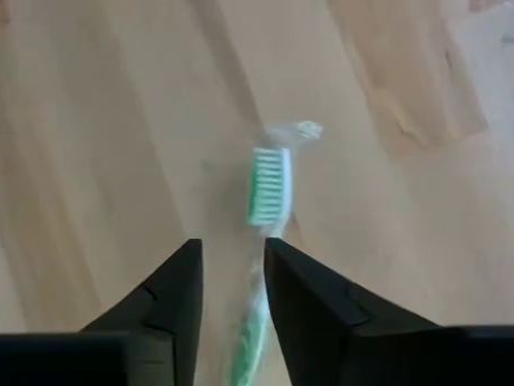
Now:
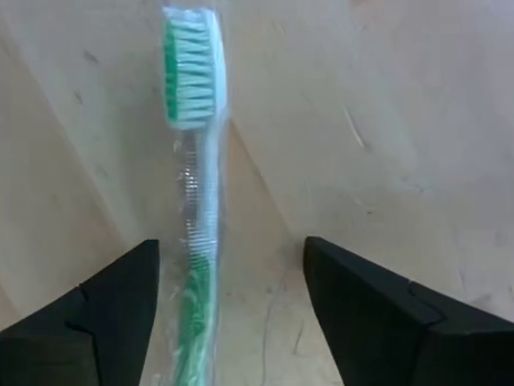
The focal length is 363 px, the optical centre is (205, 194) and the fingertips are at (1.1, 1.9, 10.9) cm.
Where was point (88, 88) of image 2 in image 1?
[199, 184]
